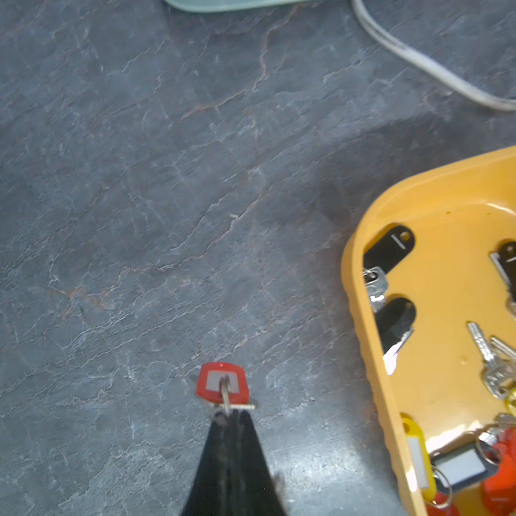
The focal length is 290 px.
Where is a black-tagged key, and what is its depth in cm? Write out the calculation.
Location: (463, 466)
Edge pixels: (437, 477), (498, 455)
Apparent size = sqrt((498 - 437)**2 + (477 - 455)**2) = 65 px
Physical size ~ 4.5 cm
Depth = focal length * physical size / apparent size = 290 * 4.5 / 65 = 20.1 cm
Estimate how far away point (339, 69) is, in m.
0.239
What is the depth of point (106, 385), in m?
0.240
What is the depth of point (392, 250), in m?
0.220
